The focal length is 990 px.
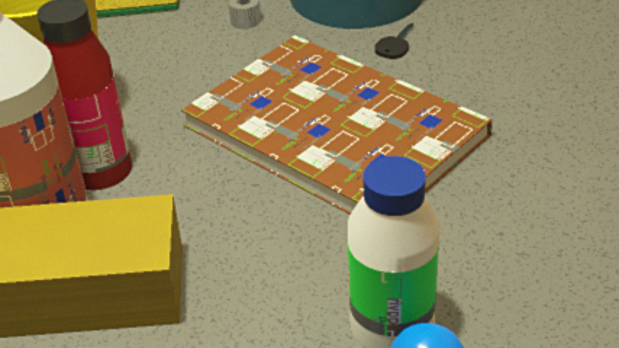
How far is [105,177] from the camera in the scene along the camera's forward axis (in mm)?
641

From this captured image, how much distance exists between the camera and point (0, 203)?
0.572 m

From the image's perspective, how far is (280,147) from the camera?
649mm

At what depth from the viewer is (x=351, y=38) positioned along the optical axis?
77.2 cm

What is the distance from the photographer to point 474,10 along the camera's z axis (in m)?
0.794

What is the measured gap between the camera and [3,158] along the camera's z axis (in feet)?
1.807

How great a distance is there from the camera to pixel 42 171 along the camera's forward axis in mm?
568

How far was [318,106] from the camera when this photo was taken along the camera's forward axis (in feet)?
2.237

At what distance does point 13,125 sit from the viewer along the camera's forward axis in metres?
0.540
